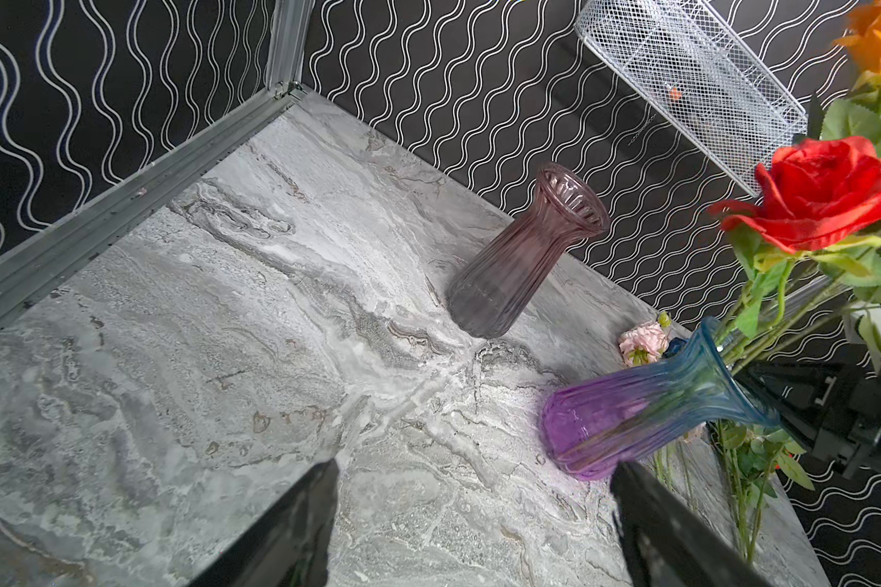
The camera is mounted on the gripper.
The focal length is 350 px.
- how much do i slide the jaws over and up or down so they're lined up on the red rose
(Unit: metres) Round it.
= right by 0.20, then up by 0.05
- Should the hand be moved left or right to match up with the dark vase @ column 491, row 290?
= right
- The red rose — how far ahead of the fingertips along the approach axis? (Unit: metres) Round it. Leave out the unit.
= 0.14
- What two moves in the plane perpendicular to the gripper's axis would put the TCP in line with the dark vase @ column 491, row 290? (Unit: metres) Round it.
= right by 0.02, then down by 0.10
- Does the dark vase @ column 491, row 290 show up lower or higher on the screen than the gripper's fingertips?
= higher
